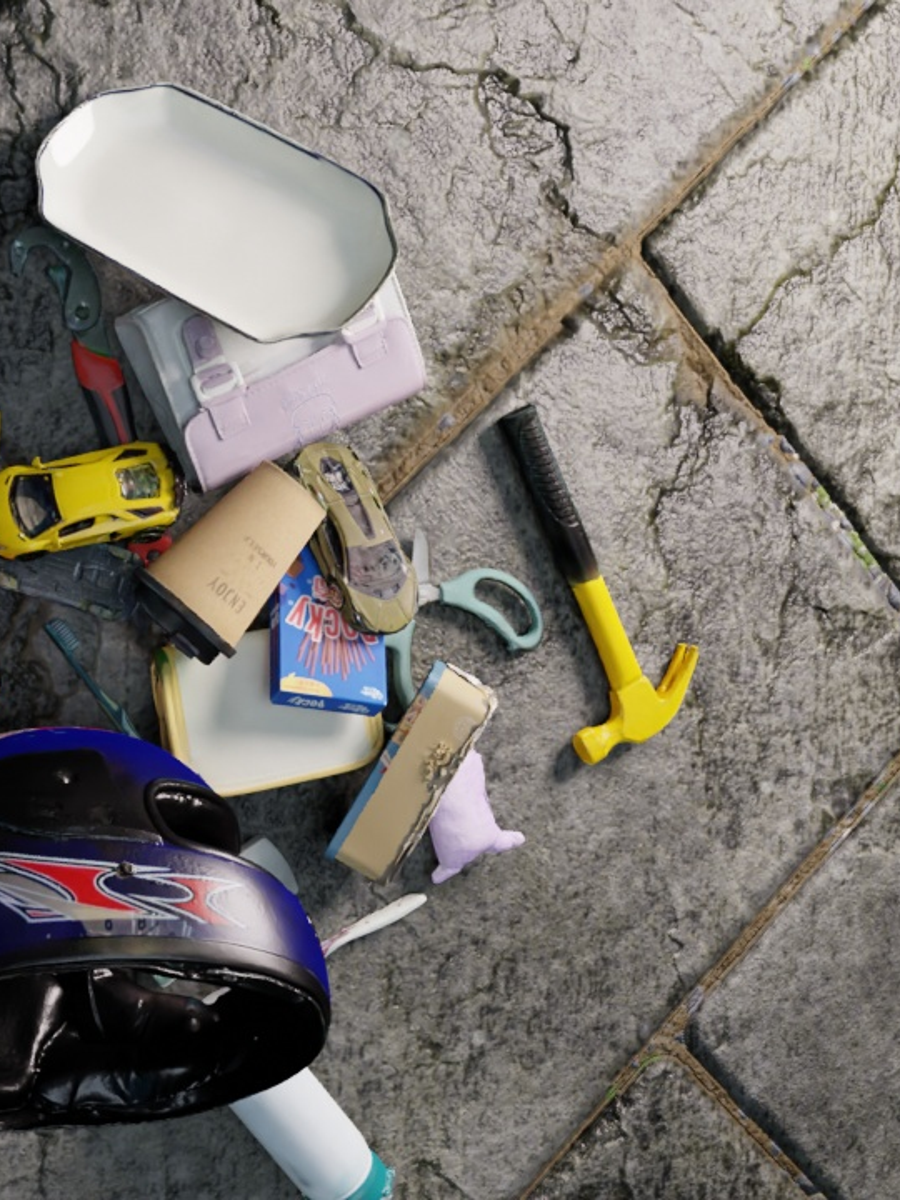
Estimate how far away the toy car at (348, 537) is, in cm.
114.8
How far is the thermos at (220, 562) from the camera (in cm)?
109.5
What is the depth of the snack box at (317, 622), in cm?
115.2
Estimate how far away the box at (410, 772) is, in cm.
117.6
